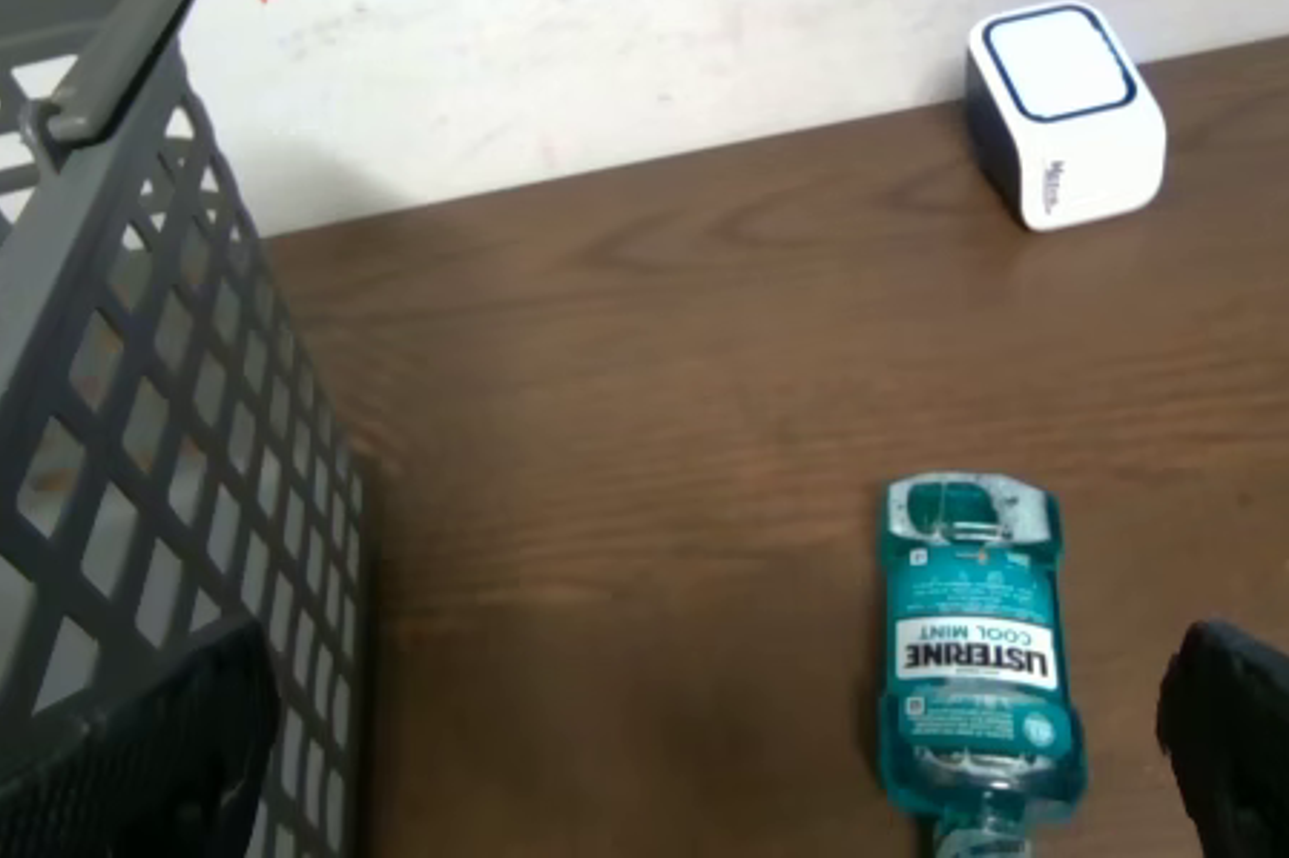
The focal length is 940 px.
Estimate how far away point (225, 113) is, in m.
0.62
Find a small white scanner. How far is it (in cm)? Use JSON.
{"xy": [1063, 113], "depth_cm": 53.4}
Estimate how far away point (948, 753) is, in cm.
32.0
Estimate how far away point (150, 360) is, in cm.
24.5
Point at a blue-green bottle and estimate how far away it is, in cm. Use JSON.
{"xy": [980, 718], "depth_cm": 32.5}
